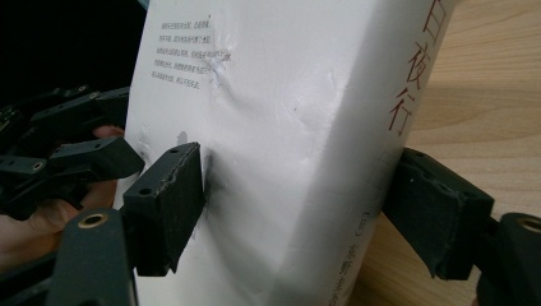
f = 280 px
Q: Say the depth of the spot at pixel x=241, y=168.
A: 8.4 centimetres
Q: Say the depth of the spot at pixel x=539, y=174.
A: 12.4 centimetres
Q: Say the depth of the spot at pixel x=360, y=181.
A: 7.0 centimetres
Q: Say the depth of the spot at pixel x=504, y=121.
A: 14.9 centimetres
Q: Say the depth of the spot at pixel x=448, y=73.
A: 19.3 centimetres
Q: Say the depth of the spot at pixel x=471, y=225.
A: 6.3 centimetres
